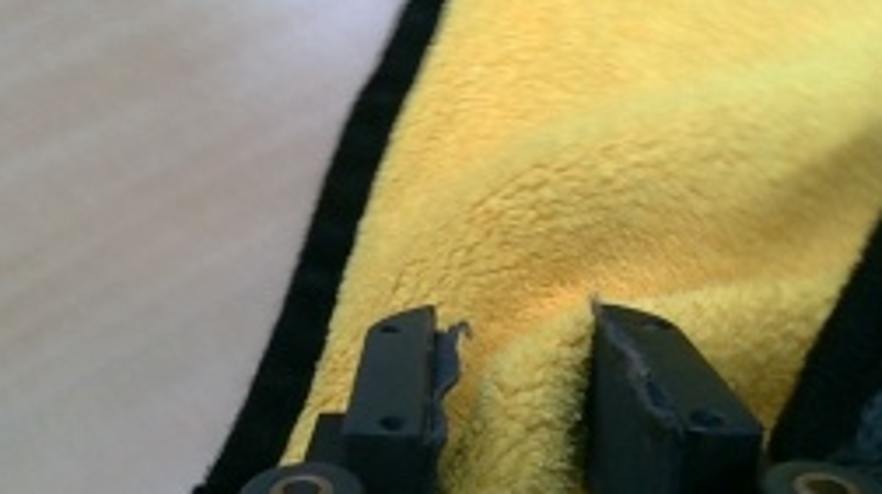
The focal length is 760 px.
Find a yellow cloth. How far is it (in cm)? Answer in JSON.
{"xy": [680, 92], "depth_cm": 14.5}
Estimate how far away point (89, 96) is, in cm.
15.3
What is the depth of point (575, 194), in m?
0.123
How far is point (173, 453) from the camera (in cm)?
12.1
